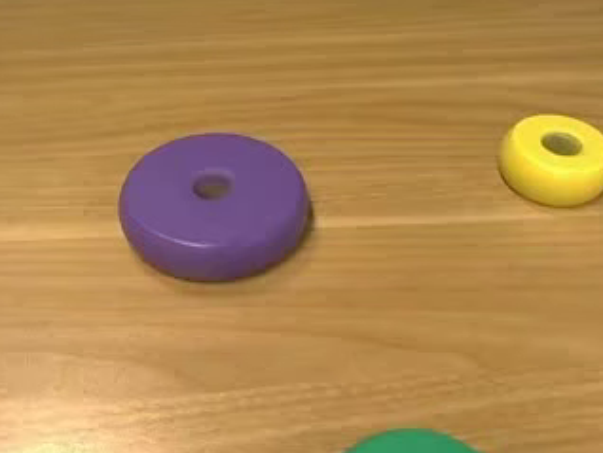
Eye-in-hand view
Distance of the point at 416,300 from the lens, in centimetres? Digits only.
28.3

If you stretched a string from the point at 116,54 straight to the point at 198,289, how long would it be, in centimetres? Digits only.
18.8

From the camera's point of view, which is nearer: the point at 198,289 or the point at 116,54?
point at 198,289

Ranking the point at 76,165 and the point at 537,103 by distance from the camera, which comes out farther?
point at 537,103

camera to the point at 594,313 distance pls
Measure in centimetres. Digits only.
28.1

